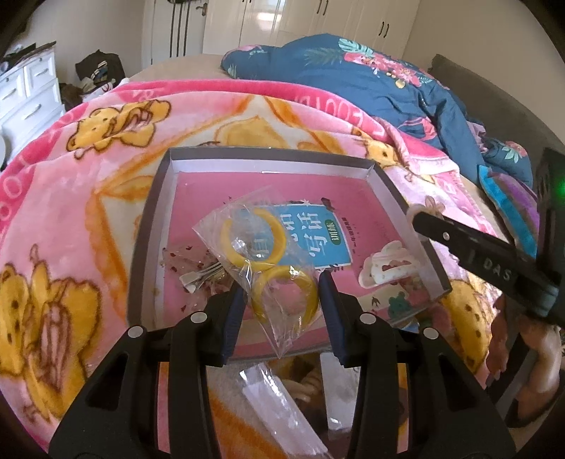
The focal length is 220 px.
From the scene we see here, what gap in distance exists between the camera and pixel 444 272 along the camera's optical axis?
0.197m

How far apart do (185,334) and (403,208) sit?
0.946ft

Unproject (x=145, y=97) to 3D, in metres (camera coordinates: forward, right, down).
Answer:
(0.380, -0.330, -0.308)

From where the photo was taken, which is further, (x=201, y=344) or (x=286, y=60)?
(x=286, y=60)

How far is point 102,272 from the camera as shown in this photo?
0.152 meters

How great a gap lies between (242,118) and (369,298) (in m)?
0.379

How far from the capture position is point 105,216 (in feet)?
0.608

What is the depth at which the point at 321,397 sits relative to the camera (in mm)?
120

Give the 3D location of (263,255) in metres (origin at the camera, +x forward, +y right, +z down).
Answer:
(0.110, -0.010, 0.015)

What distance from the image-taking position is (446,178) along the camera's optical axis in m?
0.433

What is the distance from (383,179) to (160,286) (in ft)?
1.037

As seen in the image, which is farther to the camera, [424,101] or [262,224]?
[424,101]

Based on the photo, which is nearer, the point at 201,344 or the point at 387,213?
the point at 201,344

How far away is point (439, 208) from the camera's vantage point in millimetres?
171

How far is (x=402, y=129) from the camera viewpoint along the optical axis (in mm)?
528

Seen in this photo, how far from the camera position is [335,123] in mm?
409

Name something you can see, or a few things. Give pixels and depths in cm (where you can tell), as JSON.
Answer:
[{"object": "clear plastic sleeve", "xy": [278, 405]}, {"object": "silvery hair clip", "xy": [202, 275], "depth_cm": 14.9}, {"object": "shallow grey-rimmed box", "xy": [148, 226], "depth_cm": 16.8}, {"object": "pink cartoon blanket", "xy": [71, 198]}, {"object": "blue floral quilt", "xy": [370, 74], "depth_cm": 40.6}, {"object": "clear plastic bag", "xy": [278, 339]}]

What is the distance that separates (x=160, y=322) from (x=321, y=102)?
1.553 feet
